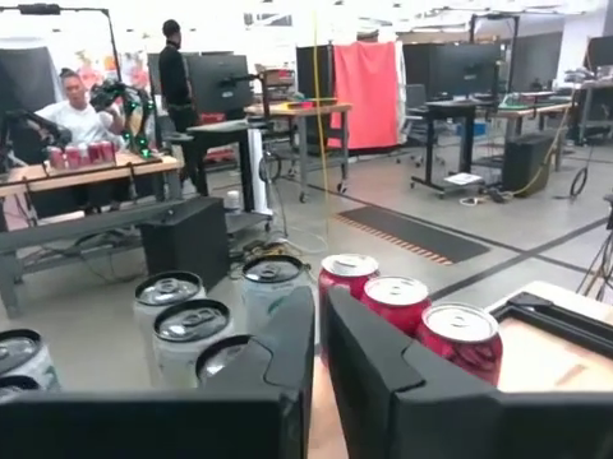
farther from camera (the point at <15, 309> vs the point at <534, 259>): the point at <534, 259>
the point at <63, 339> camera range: 2.18 m
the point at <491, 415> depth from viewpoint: 0.04 m
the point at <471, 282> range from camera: 2.62 m
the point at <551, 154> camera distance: 4.23 m
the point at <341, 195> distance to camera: 4.46 m
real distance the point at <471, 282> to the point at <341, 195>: 2.08 m
